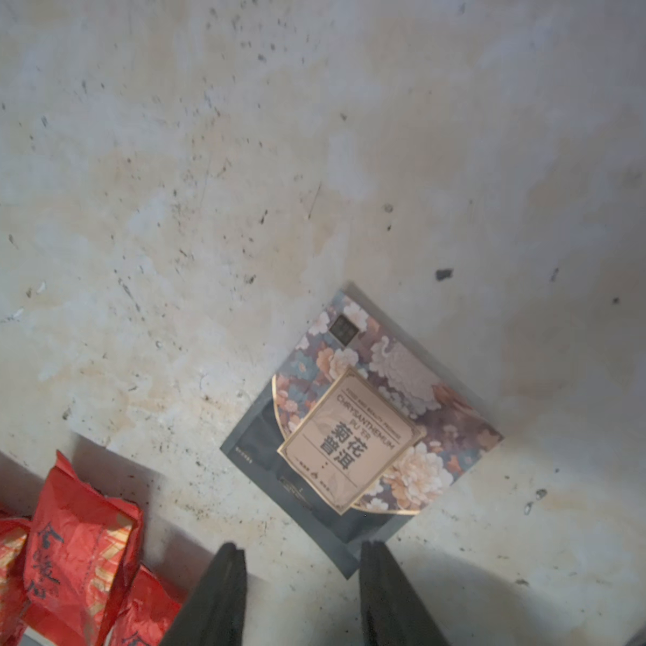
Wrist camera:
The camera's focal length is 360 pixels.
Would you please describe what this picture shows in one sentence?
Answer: A flat floral and dark grey packet of chrysanthemum pu'er tea lies on a worn, speckled pale surface in front of two dark gripper fingers, with some shiny red packets at the lower left.
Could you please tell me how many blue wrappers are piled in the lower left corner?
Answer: The wrappers there are red, not blue.
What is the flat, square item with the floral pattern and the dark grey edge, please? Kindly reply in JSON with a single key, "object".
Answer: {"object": "chrysanthemum pu'er tea packet"}
Depth to the black tea bag near x=359, y=430, please. Reply in plain English.
Answer: From the viewpoint of this photo, the black tea bag near x=359, y=430 is 14.9 cm away.
